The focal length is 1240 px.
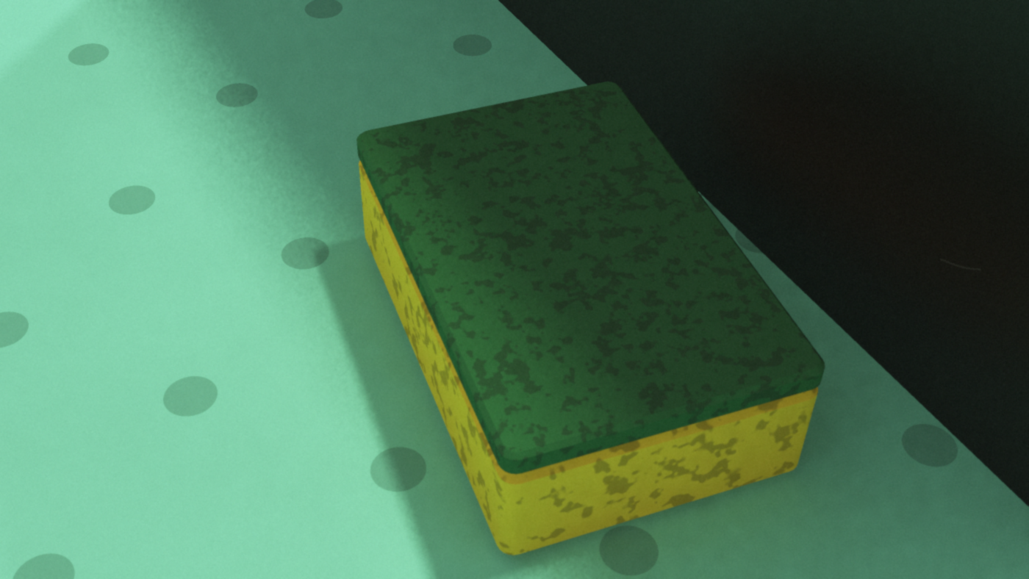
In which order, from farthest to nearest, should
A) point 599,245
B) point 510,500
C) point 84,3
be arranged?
point 84,3 → point 599,245 → point 510,500

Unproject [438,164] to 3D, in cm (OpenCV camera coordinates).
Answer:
(-1.7, -2.8, 27.8)

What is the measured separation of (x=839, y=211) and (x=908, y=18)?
2.03 inches

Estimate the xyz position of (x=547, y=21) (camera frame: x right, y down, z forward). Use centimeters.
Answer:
(1.0, -7.9, 36.5)

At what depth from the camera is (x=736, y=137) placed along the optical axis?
300 mm

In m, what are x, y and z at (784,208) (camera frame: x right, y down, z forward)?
(0.063, -0.019, 0.292)

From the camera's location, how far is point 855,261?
10.85 inches

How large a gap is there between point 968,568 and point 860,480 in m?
0.027

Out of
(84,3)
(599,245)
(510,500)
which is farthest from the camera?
(84,3)

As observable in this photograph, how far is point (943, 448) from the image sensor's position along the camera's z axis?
263 mm

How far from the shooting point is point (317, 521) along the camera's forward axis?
247 mm

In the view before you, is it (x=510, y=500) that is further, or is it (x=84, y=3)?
(x=84, y=3)

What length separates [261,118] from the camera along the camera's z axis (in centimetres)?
34.3

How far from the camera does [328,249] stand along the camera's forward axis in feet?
1.000

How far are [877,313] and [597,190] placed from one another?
68 mm

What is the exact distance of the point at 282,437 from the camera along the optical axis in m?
0.262

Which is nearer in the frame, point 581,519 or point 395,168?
point 581,519

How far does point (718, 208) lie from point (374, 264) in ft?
0.291

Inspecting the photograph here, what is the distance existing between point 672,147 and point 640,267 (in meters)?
0.082

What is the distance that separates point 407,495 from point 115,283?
95 millimetres

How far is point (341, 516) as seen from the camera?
0.814ft

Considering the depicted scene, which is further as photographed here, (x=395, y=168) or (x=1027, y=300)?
(x=395, y=168)

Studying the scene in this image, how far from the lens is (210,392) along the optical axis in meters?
0.271
